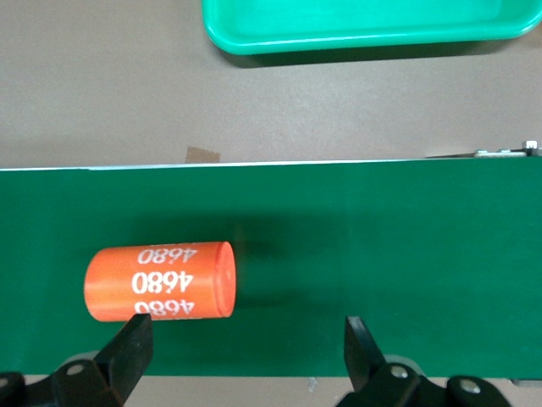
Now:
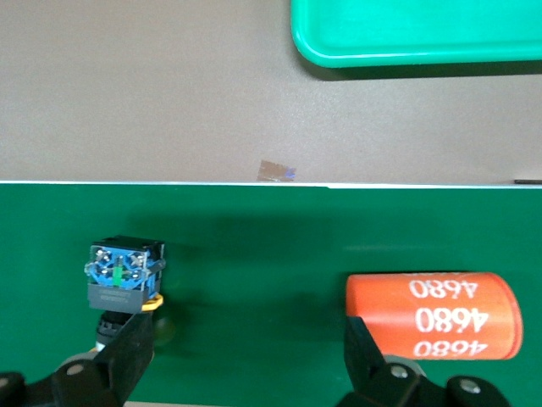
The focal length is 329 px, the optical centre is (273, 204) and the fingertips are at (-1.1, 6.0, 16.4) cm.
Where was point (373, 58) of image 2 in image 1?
[285, 44]
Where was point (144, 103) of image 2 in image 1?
[74, 94]
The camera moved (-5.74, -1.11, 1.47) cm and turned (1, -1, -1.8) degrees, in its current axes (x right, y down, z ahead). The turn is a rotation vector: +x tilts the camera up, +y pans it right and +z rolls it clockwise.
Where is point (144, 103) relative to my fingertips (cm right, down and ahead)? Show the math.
Same point in image 1: (74, 94)
Lens distortion: small
With the camera's turn undone = (74, 94) rotated by (-1, 1, 1.8) degrees = (86, 95)
Parallax in x = 86 - 144 = -58 px
Pixels from centre = 86 - 273 = -187 px
Depth = (focal length * move right - pixels from centre * move ahead) / parallax = (329 * (-5.74) - (-187) * 1.47) / (-58) = (-1888.46 - (-274.89)) / (-58) = -1613.57 / (-58) = 27.8 cm
Right of the camera = (x - centre x) * depth / focal length = (144 - 273) * 27.8 / 329 = -10.9 cm
Down from the camera = (y - centre y) * depth / focal length = (103 - 204) * 27.8 / 329 = -8.5 cm
From the fingertips = (right, down, depth) - fingertips = (-10.9, -8.5, 27.8) - (-1.1, 6.0, 16.4) = (-9.8, -14.5, 11.4) cm
Between the fingers? no
